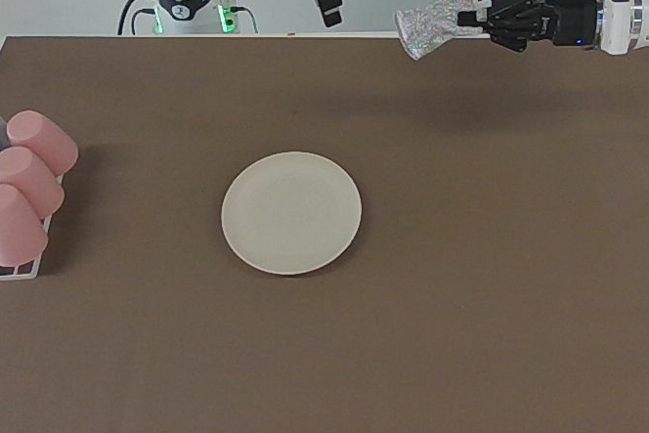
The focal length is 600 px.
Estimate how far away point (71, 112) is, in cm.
111.8
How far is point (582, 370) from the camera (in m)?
0.861
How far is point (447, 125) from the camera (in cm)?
111.5
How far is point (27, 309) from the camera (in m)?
0.900
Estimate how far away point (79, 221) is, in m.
0.986
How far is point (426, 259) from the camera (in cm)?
96.1
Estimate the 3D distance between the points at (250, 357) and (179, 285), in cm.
16.3
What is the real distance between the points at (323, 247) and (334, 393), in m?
0.223
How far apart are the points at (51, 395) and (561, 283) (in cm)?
75.9
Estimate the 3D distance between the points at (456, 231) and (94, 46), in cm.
81.5
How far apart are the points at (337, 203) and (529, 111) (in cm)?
41.5
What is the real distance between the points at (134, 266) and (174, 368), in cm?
18.1
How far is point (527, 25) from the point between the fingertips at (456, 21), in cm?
9.6
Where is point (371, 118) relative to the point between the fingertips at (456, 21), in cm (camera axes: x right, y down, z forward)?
-11.8, 11.7, 29.7
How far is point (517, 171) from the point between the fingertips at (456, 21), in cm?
34.7
